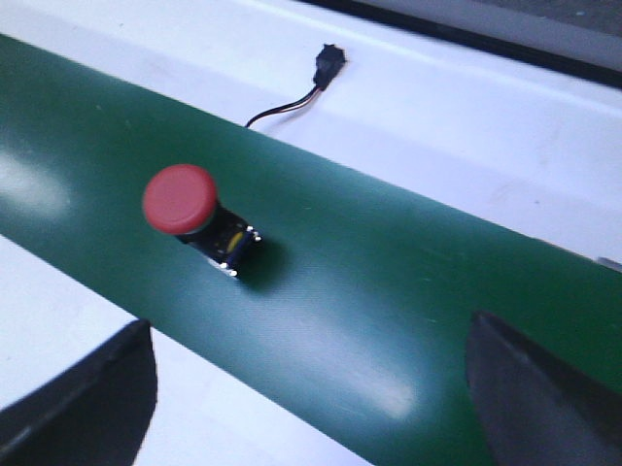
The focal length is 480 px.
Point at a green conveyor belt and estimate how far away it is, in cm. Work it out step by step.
Location: (344, 322)
Endpoints: (246, 382), (330, 162)
Apparent size = sqrt((330 - 246)**2 + (382 - 162)**2) = 235 px
Real size ~ 14.4 cm
Distance from the camera = focal length * real size / apparent size = 480 * 14.4 / 235 = 29.4 cm
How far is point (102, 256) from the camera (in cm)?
31.5
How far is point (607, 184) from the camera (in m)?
0.343
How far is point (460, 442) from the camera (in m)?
0.238
